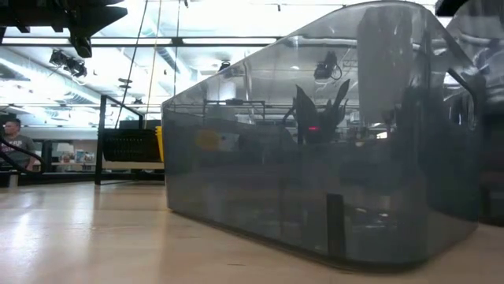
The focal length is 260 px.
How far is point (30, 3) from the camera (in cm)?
34.6
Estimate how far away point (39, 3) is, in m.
0.346
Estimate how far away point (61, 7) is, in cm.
36.7
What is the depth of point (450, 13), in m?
0.242
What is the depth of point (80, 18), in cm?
40.0
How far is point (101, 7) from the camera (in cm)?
40.9
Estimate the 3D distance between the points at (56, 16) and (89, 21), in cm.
4.2
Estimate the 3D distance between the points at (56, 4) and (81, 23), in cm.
4.2
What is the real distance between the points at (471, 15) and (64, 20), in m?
0.520
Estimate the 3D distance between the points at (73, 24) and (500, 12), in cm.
53.0
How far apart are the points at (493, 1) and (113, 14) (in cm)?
47.8
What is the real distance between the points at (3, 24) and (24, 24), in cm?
2.3
